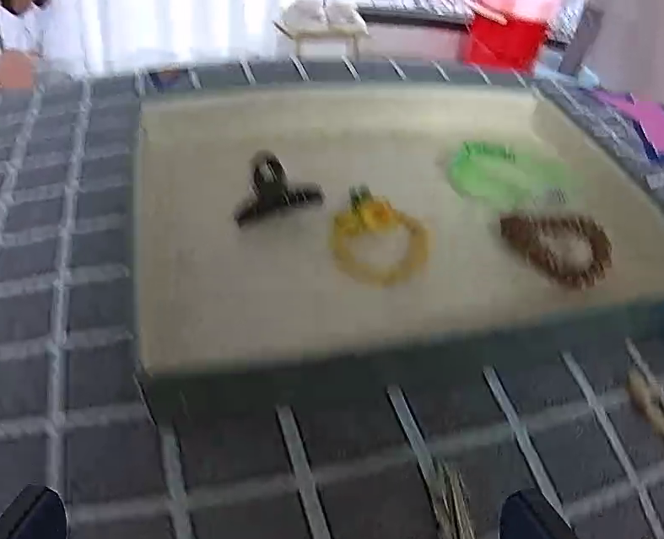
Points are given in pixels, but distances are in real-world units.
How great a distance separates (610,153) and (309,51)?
1578 millimetres

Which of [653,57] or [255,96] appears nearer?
[255,96]

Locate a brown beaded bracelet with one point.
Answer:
(559, 245)

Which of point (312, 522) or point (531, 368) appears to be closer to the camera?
point (312, 522)

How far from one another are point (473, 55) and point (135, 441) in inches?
79.51

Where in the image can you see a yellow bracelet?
[380,244]

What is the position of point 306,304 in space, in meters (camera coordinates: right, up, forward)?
(-0.010, -0.014, 0.216)

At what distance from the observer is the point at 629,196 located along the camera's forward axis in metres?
0.293

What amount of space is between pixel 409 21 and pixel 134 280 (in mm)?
2011

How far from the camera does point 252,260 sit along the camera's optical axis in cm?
23.3

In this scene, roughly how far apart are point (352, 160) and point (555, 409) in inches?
7.14

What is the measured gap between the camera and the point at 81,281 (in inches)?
8.66

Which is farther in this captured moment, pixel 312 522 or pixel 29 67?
pixel 29 67

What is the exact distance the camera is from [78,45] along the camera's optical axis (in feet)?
5.113

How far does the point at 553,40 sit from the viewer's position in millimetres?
1962

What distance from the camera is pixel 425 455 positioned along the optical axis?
0.174 metres

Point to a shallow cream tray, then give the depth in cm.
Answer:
(191,288), 21.6 cm

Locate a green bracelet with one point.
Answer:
[499,172]

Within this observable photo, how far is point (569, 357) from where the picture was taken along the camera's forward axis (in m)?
0.215

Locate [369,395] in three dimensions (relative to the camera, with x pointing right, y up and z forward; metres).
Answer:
(0.014, -0.046, 0.189)

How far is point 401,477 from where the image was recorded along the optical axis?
167mm
